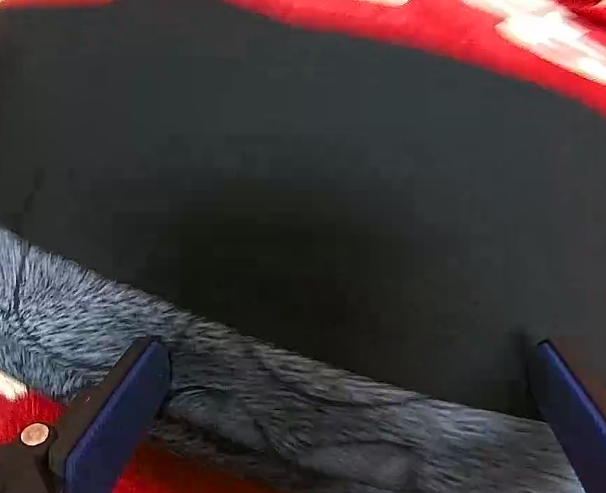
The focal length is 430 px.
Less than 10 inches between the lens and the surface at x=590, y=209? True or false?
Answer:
True
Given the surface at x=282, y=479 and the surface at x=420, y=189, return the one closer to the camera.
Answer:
surface at x=282, y=479
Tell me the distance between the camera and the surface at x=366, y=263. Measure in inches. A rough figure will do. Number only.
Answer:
5
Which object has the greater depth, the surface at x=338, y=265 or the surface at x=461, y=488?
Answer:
surface at x=338, y=265
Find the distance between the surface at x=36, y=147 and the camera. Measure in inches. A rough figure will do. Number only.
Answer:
6
